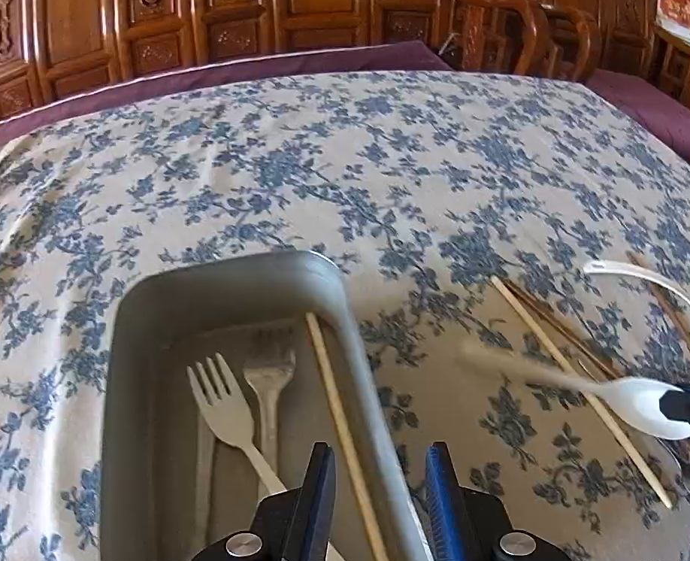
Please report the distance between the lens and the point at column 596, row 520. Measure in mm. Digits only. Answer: 186
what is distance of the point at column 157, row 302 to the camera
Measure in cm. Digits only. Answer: 24.9
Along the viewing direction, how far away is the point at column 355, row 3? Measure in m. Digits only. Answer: 1.137
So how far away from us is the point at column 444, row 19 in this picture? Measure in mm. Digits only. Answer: 1146
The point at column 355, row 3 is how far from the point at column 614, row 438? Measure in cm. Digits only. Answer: 127.3
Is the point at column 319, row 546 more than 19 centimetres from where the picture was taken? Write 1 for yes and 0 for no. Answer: 0
